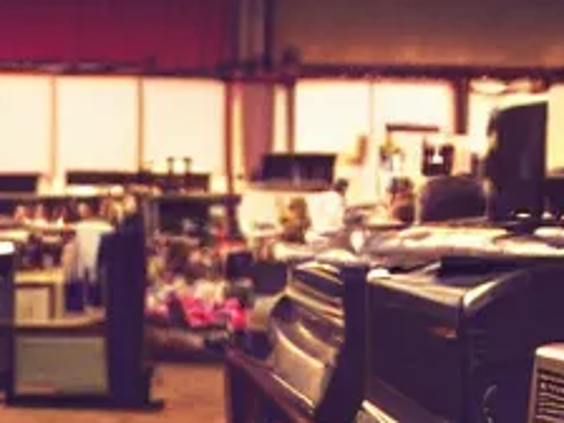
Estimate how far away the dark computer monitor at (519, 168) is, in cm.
284.8
